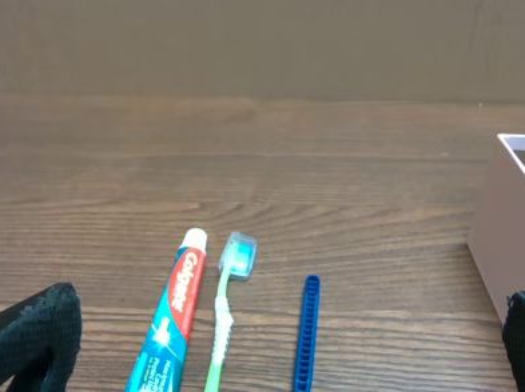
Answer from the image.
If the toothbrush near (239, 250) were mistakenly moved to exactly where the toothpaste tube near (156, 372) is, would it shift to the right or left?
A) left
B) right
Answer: A
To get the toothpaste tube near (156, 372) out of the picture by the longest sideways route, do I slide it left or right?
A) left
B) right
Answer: B
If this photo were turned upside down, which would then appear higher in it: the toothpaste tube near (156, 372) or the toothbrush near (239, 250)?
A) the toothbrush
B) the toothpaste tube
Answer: B
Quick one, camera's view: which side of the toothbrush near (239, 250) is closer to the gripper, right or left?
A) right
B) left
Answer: A
